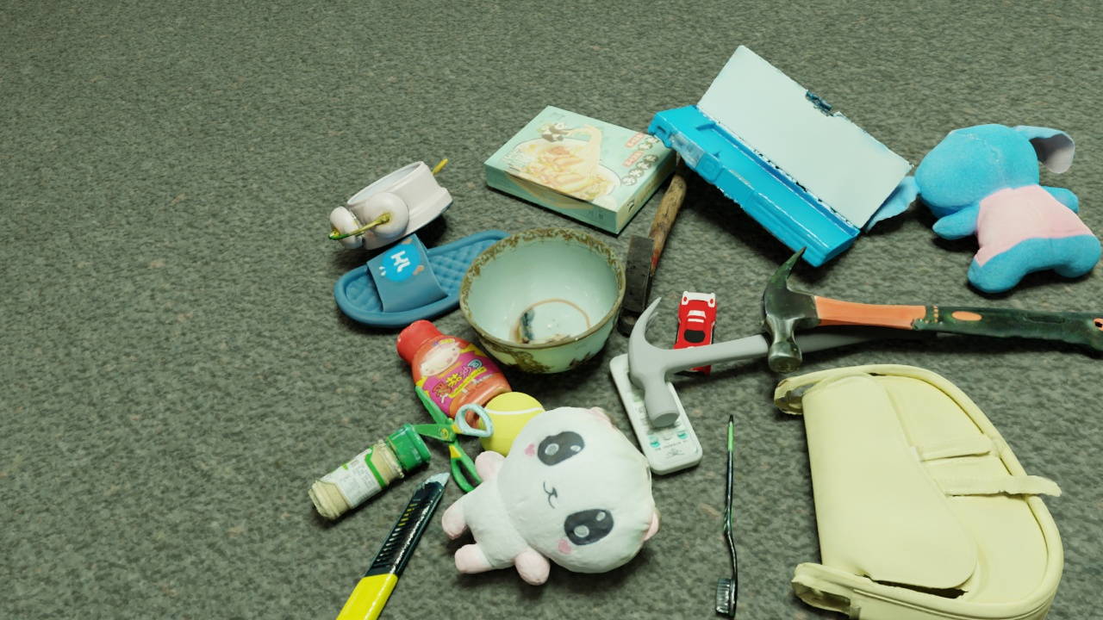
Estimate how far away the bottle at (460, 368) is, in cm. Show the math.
Edges: (407, 325), (484, 405)
Actual size ≈ 11.0 cm
Apparent size = √((484 − 407)² + (405 − 325)²) = 111 px
Focal length ≈ 790 px
Depth = focal length × actual size ÷ apparent size = 790 × 11.0 ÷ 111 = 78.3 cm
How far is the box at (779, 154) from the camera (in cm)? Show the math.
Edges: (671, 109), (848, 248)
Actual size ≈ 24.2 cm
Apparent size = √((848 − 671)² + (248 − 109)²) = 225 px
Depth = focal length × actual size ÷ apparent size = 790 × 24.2 ÷ 225 = 85.0 cm
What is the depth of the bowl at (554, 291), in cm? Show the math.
Edges: (459, 294), (624, 294)
Actual size ≈ 16.4 cm
Apparent size = 624 − 459 = 165 px
Depth = focal length × actual size ÷ apparent size = 790 × 16.4 ÷ 165 = 78.5 cm
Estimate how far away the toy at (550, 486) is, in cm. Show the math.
Edges: (442, 516), (659, 515)
Actual size ≈ 18.0 cm
Apparent size = √((659 − 442)² + (516 − 515)²) = 217 px
Depth = focal length × actual size ÷ apparent size = 790 × 18.0 ÷ 217 = 65.5 cm
